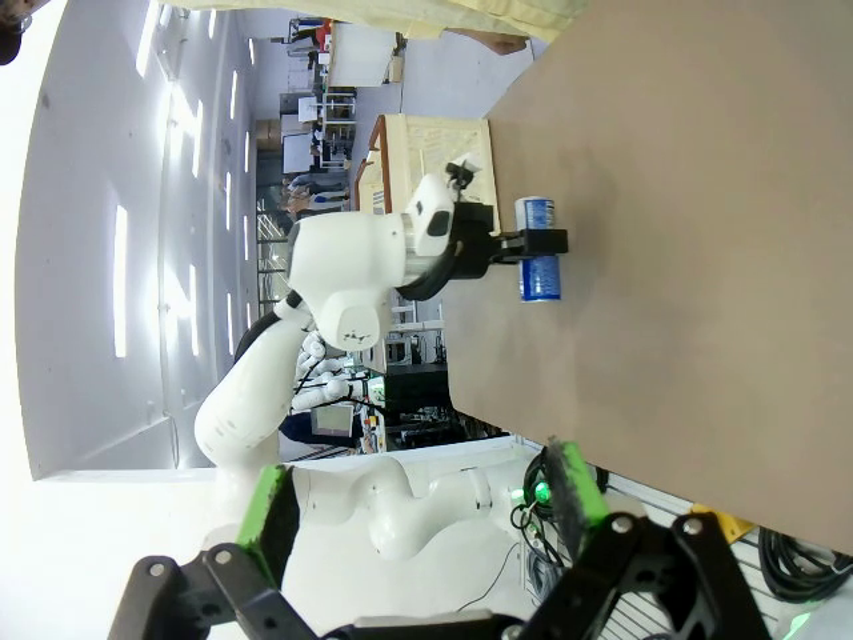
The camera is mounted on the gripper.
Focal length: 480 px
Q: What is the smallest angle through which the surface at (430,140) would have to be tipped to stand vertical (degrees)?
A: 7°
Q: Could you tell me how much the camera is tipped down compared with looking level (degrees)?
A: 15°
